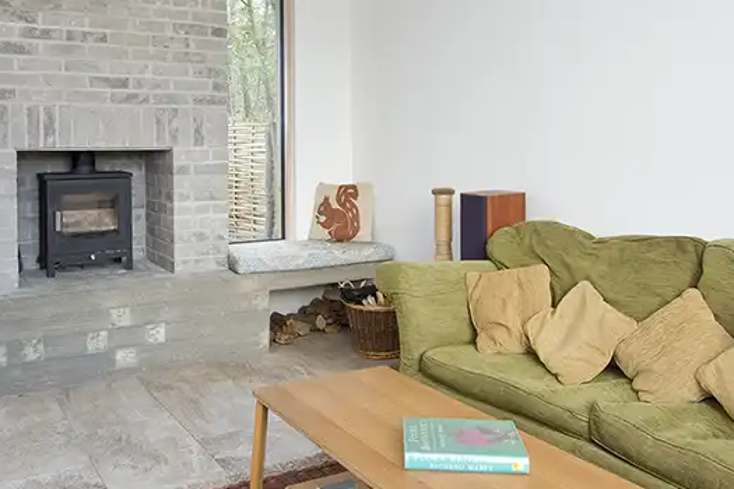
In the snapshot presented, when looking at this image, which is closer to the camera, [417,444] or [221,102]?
[417,444]

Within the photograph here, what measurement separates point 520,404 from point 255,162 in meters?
3.14

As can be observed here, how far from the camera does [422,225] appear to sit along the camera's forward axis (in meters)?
5.14

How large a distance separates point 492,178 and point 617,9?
108 centimetres

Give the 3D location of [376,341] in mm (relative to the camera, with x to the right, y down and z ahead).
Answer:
(51, 575, 4877)

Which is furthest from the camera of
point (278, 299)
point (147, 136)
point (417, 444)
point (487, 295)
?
point (278, 299)

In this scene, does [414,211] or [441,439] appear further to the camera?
[414,211]

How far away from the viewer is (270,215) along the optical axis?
18.5 ft

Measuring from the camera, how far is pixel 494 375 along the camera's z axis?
10.2ft

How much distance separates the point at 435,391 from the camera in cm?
275

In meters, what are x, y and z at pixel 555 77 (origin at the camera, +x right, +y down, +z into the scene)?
(0.89, -0.78, 4.12)

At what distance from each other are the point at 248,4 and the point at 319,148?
1.03 metres

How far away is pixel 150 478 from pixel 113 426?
0.67 metres

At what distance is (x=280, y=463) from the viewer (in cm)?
320

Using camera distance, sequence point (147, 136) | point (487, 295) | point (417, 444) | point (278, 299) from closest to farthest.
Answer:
point (417, 444) → point (487, 295) → point (147, 136) → point (278, 299)

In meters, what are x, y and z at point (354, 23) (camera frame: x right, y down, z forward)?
(-0.10, -1.48, 5.81)

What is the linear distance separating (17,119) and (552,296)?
2.86 m

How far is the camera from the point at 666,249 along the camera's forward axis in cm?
323

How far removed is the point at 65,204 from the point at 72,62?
0.79 m

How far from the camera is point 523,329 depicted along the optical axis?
3435 millimetres

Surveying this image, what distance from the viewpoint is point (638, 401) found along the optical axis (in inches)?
109

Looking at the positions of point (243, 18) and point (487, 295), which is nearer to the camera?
point (487, 295)

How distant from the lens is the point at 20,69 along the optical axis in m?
4.36
